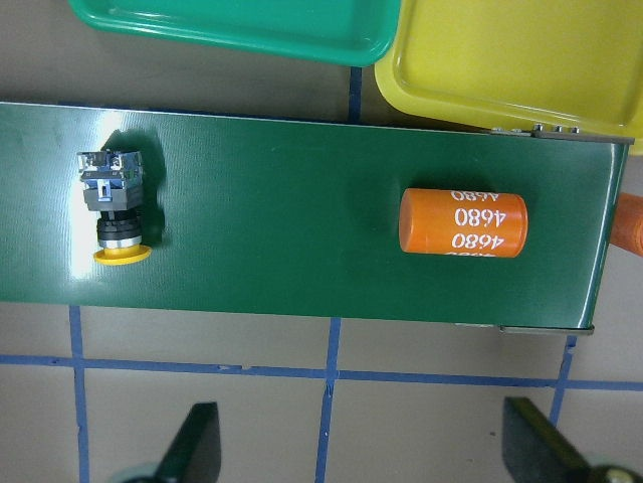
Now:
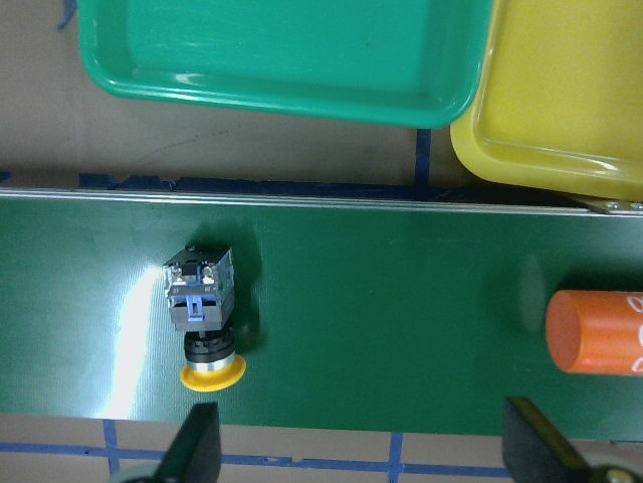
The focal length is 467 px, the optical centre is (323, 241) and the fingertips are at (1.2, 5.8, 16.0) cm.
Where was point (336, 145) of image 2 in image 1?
[282, 83]
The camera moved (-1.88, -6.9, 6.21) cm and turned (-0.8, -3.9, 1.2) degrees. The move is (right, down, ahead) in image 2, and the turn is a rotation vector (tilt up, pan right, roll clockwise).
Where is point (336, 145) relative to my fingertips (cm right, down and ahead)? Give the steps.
In image 1: (282, 83)
Lens distortion: small
With the camera's turn undone = (282, 83) rotated by (0.8, 3.9, -1.2) degrees = (310, 77)
Parallax in y = 77 − 145 = -68 px
Pixels from centre = 77 − 241 = -164 px
Depth = (focal length × move down − pixels from centre × move ahead) / parallax = (467 × (-6.9) − (-164) × 6.21) / (-68) = (-3222.3 − (-1018.44)) / (-68) = -2203.86 / (-68) = 32.4 cm
Right of the camera = (x − centre x) × depth / focal length = (336 − 323) × 32.4 / 467 = 0.9 cm
Down from the camera = (y − centre y) × depth / focal length = (145 − 241) × 32.4 / 467 = -6.7 cm
From the fingertips = (right, down, depth) − fingertips = (0.9, -6.7, 32.4) − (1.2, 5.8, 16.0) = (-0.3, -12.5, 16.4) cm
Between the fingers? no
